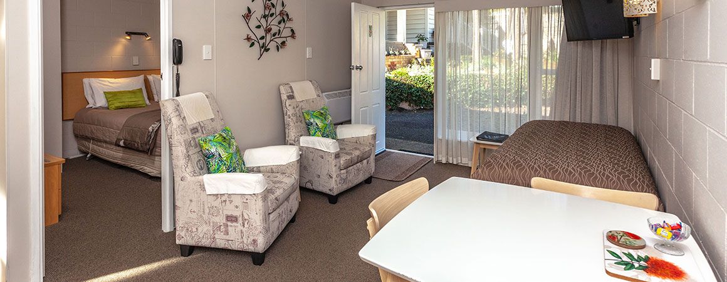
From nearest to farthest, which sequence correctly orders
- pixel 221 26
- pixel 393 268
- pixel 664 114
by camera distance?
pixel 393 268 < pixel 664 114 < pixel 221 26

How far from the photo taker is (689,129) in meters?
1.72

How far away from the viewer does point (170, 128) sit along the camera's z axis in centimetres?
301

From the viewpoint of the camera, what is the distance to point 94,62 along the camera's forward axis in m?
6.21

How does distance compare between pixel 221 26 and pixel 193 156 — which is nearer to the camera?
pixel 193 156

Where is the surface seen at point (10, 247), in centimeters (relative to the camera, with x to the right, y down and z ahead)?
(-190, 58, 253)

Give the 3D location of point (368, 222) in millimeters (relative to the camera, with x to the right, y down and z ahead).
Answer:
(19, 285, 1634)

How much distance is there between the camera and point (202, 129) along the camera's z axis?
3.23m

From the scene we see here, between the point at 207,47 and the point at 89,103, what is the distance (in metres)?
3.29

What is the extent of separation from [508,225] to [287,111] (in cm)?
310

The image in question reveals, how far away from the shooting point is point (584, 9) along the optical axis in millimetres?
3830

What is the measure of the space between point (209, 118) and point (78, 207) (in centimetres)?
167

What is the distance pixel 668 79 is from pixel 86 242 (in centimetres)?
364

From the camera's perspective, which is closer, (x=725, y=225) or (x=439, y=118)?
(x=725, y=225)

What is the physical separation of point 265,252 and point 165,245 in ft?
2.39

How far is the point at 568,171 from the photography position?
263 centimetres

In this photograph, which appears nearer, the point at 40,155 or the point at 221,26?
the point at 40,155

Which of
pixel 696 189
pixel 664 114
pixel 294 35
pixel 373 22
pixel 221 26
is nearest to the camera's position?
pixel 696 189

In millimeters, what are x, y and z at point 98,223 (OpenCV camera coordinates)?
(-2056, 640, 3637)

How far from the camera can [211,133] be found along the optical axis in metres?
3.33

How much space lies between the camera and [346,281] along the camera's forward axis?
2689mm

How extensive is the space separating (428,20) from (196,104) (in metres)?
8.60

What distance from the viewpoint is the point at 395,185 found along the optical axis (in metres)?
4.71
